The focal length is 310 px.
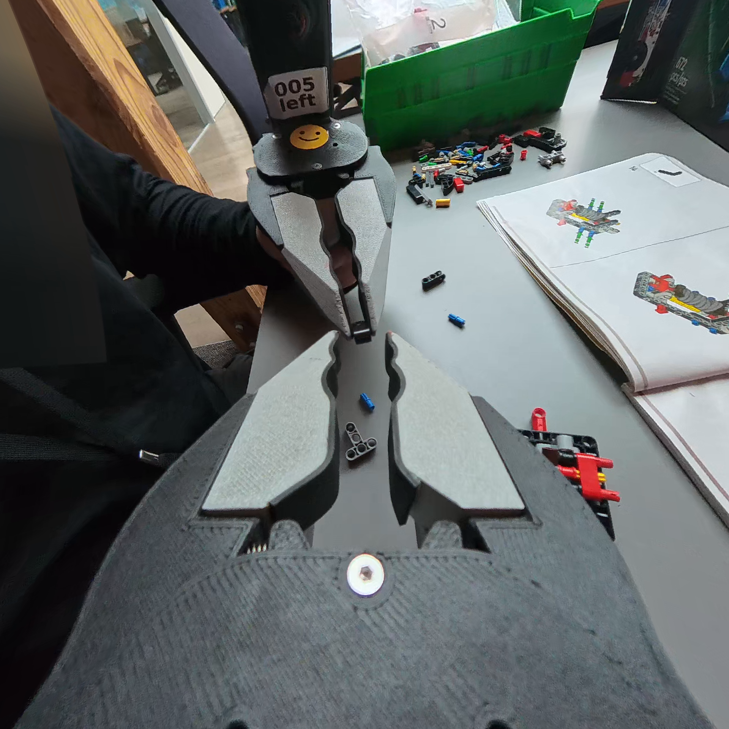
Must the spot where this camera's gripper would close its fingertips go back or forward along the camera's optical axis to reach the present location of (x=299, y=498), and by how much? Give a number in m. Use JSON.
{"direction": "back", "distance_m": 0.086}

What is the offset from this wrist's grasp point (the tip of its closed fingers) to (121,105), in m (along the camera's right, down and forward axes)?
(-0.509, -0.529, 0.488)

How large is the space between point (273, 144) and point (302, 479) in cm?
21.8

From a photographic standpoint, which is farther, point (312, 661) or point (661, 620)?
point (661, 620)

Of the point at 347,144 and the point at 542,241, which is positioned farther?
the point at 542,241

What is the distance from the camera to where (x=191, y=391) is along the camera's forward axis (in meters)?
0.302

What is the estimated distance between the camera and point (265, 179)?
191 mm

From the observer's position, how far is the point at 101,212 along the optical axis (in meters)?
0.300

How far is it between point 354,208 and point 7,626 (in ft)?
0.979

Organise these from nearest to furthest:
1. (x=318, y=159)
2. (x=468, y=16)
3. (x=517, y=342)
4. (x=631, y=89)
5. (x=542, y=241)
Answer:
(x=318, y=159) → (x=517, y=342) → (x=542, y=241) → (x=631, y=89) → (x=468, y=16)

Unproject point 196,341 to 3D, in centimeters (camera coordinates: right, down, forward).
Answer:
(-77.1, -10.5, 140.0)

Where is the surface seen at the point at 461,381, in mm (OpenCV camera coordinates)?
(73, 12, 231)

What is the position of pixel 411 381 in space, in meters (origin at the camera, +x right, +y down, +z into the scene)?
(0.016, 0.006, 0.101)

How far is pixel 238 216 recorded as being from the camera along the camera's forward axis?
306 mm

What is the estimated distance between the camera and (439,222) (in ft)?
1.155

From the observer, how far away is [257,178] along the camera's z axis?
194 millimetres

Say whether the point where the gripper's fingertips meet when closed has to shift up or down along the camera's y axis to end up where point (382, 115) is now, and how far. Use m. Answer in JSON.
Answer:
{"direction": "up", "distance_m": 0.342}

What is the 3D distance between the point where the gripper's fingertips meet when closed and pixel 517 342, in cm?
14.8

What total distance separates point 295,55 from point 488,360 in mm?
223

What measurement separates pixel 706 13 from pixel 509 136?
19.6 centimetres

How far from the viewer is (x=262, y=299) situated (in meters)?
1.144

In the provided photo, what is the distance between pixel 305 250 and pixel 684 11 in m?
0.531

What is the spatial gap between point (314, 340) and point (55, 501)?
8.04 inches

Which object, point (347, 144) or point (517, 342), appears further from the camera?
point (517, 342)

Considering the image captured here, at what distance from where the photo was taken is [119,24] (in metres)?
3.102

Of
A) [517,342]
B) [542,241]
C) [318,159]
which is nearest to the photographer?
[318,159]

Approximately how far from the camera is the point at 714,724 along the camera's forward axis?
0.396 feet
